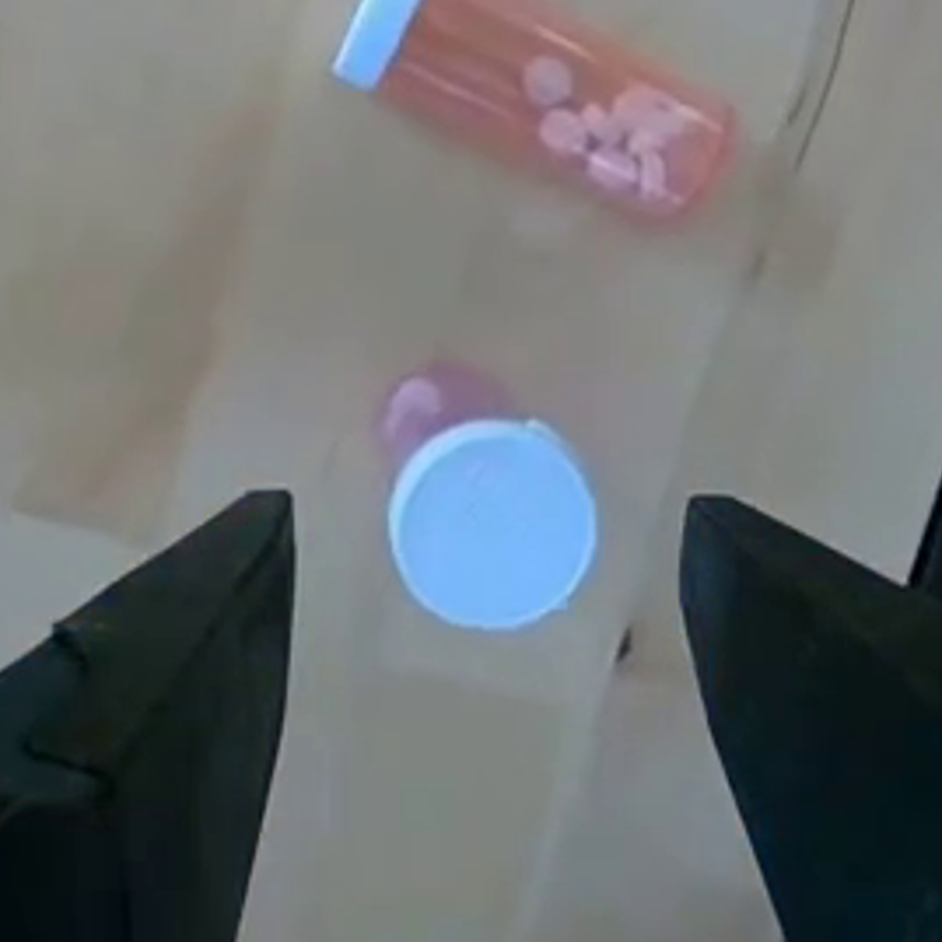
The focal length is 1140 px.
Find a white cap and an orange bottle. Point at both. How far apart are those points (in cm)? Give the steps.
White cap: at (495, 530), depth ≈ 15.6 cm
Orange bottle: at (463, 50), depth ≈ 20.2 cm
Gap in the image plane ≈ 7.8 cm
Depth gap = 20.2 − 15.6 = 4.6 cm
Distance = √(gap in the image plane² + depth gap²) = √(7.8² + 4.6²) = 9.1 cm
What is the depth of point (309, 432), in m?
0.212
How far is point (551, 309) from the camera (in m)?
0.214
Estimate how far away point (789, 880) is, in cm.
8.6
